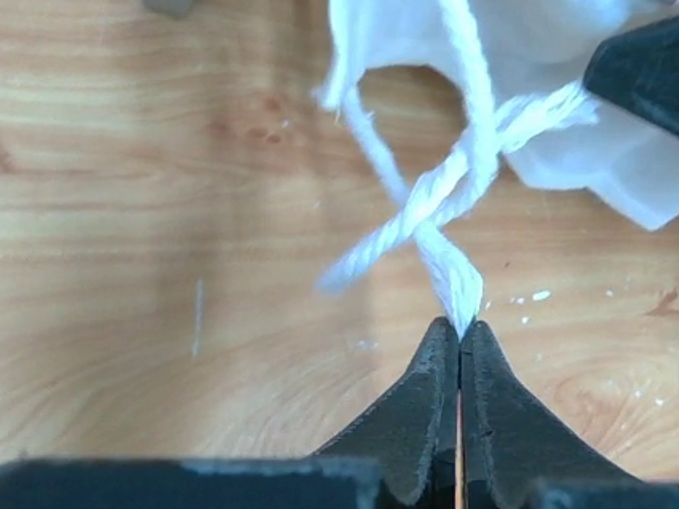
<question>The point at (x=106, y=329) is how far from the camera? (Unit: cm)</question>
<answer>roughly 20.4cm</answer>
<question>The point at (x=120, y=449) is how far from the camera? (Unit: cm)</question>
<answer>roughly 20.0cm</answer>
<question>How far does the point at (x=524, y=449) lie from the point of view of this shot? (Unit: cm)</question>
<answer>roughly 7.9cm</answer>
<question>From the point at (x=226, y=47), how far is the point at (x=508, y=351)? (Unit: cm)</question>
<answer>roughly 14.6cm</answer>
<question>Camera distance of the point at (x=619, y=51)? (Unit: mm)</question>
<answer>roughly 150mm</answer>
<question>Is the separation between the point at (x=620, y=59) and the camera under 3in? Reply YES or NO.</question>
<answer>NO</answer>
